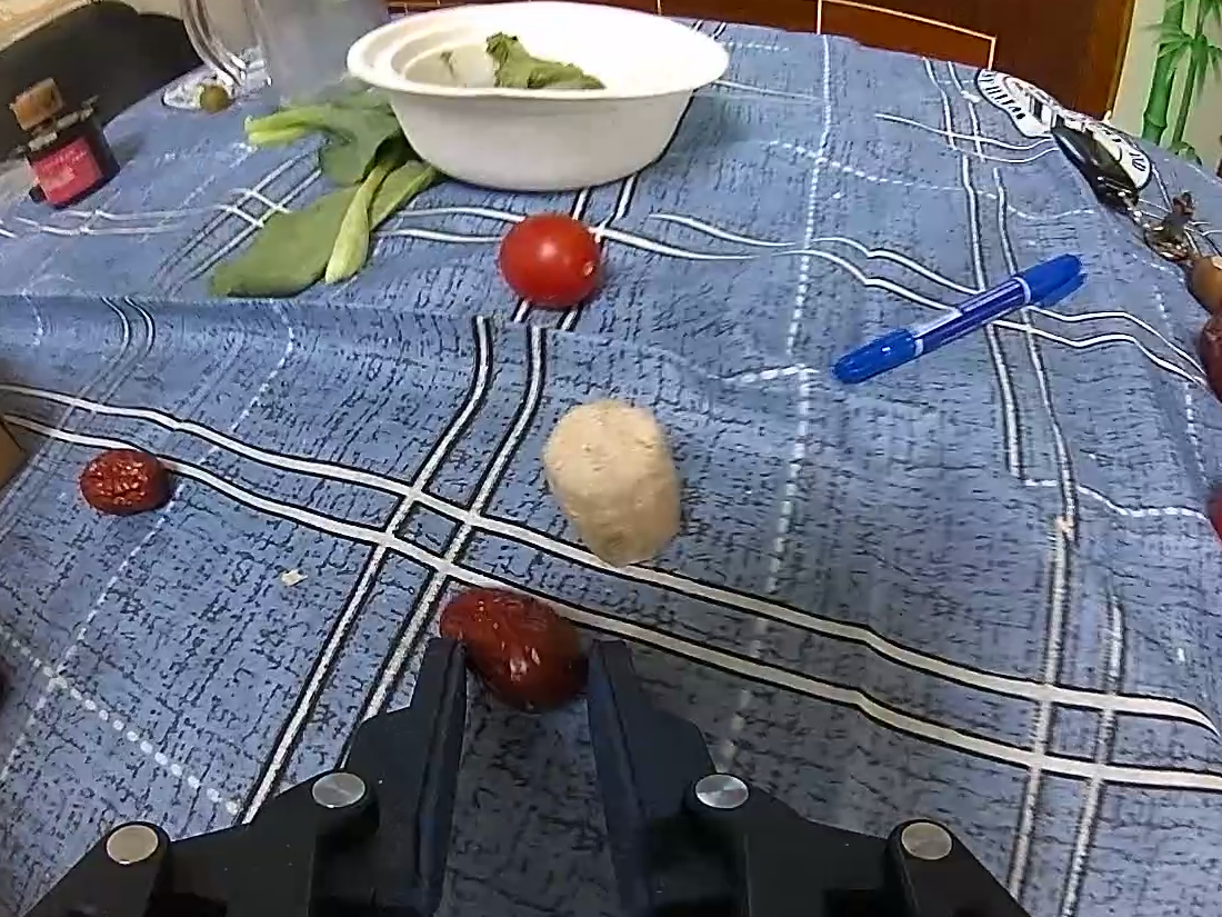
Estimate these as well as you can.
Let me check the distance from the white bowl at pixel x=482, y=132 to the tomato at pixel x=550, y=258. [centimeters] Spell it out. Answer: seven centimetres
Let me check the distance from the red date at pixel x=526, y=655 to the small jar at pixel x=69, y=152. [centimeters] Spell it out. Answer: forty-five centimetres
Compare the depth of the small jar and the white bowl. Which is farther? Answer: the small jar
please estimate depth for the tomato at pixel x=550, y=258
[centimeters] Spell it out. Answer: nineteen centimetres
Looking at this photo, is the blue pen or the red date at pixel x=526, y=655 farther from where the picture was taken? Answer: the blue pen
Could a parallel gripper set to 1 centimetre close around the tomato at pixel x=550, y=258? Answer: no
